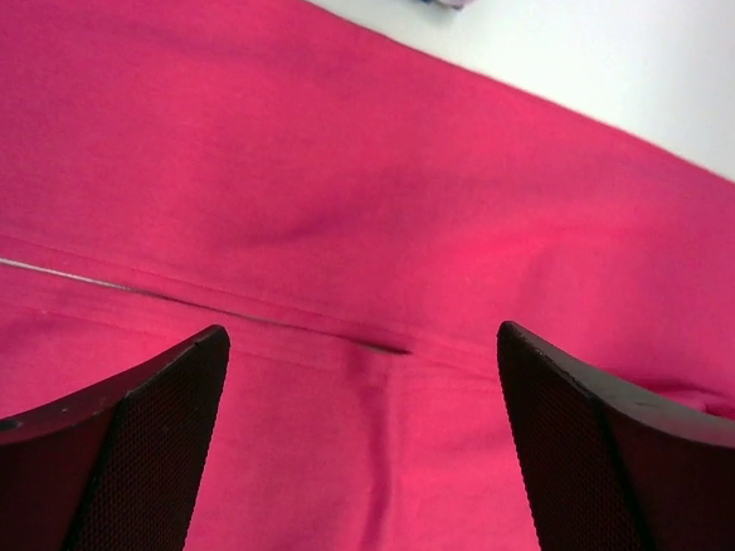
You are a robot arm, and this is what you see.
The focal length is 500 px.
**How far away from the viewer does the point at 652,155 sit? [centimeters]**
42.7

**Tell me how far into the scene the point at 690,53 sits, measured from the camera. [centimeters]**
44.3

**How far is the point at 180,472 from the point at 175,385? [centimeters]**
2.1

